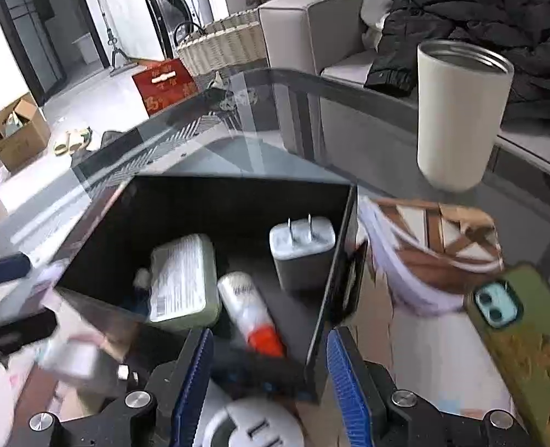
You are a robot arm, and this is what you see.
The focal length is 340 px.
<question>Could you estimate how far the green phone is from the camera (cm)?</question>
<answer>16.0 centimeters.</answer>
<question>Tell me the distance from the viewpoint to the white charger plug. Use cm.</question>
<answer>21.1 centimeters.</answer>
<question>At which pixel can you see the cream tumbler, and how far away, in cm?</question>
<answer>x=460, y=115, 22.8 centimeters</answer>
